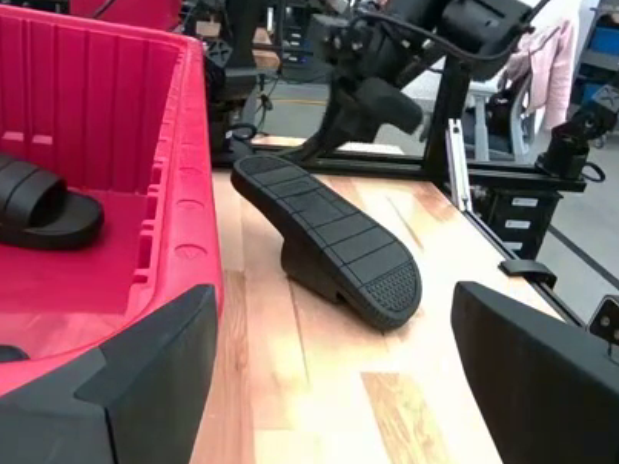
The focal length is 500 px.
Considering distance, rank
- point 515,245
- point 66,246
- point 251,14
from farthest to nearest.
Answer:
point 515,245 > point 251,14 > point 66,246

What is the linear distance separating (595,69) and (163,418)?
17.082 ft

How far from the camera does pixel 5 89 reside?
47.9 cm

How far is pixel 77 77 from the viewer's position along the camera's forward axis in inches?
19.02

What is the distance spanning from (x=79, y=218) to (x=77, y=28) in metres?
0.18

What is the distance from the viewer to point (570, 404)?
0.07 m

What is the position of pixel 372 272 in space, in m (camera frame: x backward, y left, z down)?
(-0.453, -0.056, 0.037)

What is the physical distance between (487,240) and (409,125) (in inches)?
9.78

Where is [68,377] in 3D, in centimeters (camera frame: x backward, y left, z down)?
(-6.4, 3.1, 1.9)

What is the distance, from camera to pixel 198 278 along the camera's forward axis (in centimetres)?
13.4

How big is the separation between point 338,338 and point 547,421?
1.191 feet

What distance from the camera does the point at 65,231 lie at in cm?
45.4

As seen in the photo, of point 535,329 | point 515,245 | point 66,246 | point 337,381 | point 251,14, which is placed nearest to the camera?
point 535,329

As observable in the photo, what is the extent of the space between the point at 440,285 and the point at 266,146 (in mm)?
383

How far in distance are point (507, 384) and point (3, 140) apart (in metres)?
0.56

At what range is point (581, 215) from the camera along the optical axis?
303.4 centimetres

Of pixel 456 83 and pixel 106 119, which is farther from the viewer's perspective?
pixel 456 83

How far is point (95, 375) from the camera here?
2.53 inches

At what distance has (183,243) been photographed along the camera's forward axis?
0.15m

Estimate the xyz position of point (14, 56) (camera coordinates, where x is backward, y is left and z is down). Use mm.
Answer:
(-465, 286, -170)

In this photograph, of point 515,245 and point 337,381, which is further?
point 515,245

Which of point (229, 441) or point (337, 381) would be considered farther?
point (337, 381)

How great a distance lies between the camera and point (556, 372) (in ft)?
0.24
